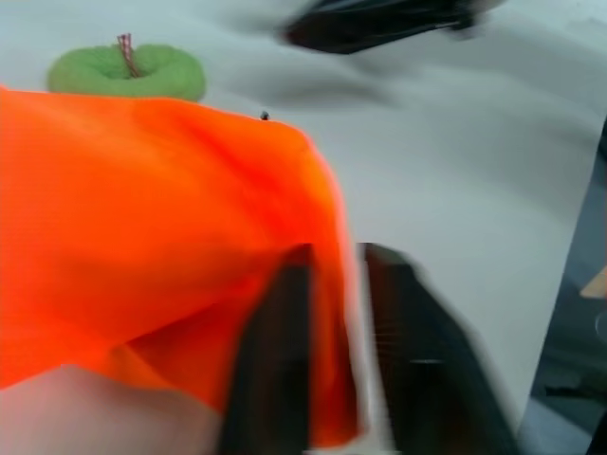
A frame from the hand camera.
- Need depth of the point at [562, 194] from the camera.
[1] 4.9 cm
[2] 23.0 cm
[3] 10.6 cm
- [2] 23.0 cm
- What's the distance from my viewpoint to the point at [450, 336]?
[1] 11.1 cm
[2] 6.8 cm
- [2] 6.8 cm
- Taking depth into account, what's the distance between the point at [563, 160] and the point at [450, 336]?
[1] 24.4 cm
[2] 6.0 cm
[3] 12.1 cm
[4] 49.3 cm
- [1] 24.4 cm
